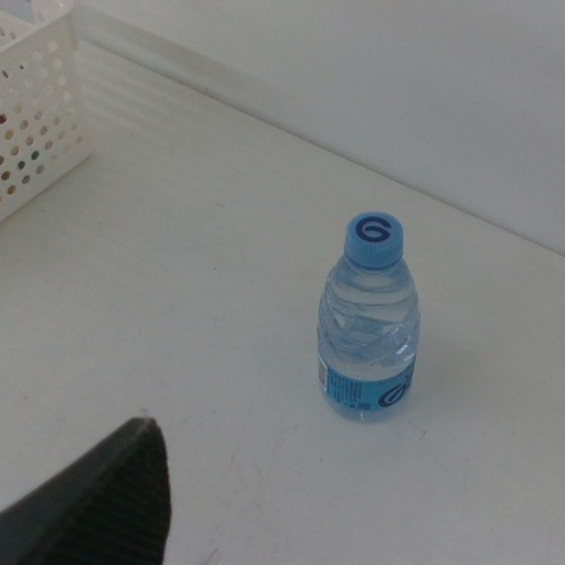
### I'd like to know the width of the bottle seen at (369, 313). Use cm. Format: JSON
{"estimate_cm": 6.2}

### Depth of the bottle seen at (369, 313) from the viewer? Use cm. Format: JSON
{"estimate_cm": 40.4}

